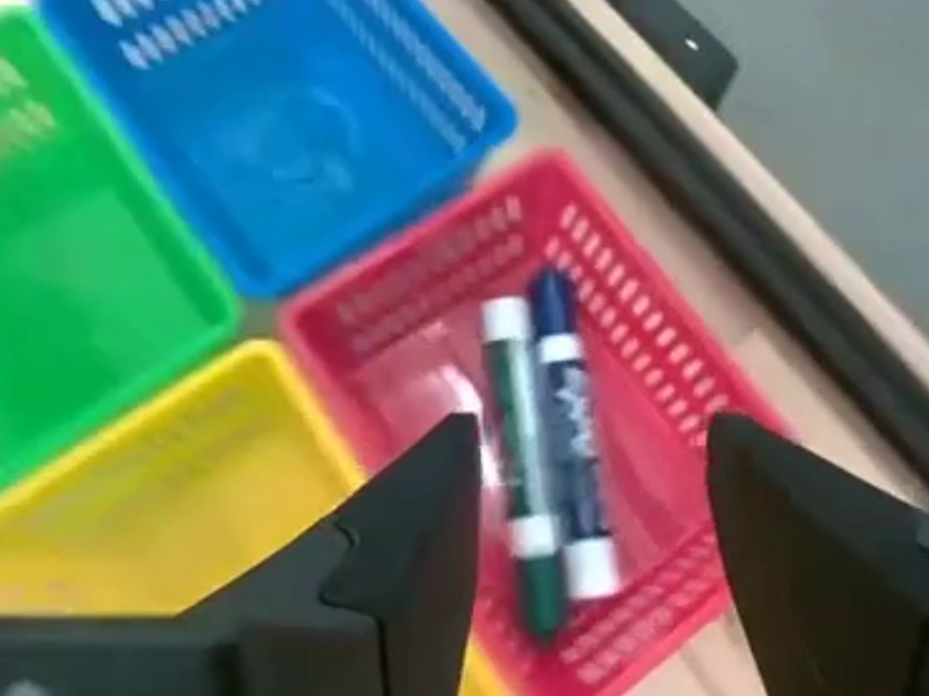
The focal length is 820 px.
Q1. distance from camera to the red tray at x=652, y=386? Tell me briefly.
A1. Around 306mm.

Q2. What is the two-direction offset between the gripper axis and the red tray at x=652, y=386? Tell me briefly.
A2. Go 41mm to the right and 83mm down.

